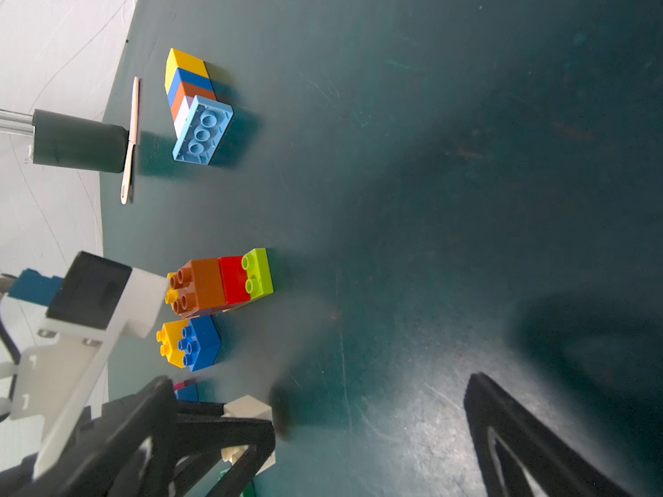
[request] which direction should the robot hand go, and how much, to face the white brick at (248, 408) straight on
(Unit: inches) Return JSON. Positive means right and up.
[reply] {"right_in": -1.7, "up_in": -4.1}
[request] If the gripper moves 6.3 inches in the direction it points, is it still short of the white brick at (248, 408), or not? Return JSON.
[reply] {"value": false}
